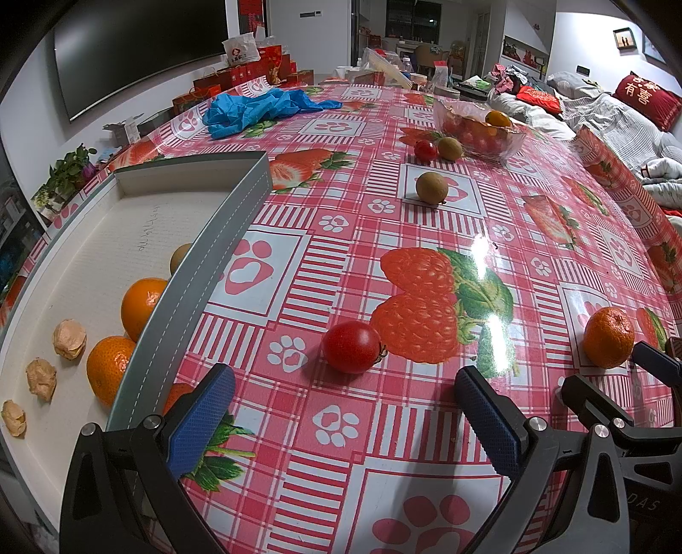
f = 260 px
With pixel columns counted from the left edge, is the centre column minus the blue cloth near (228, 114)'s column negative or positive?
positive
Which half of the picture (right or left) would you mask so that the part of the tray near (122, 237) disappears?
left
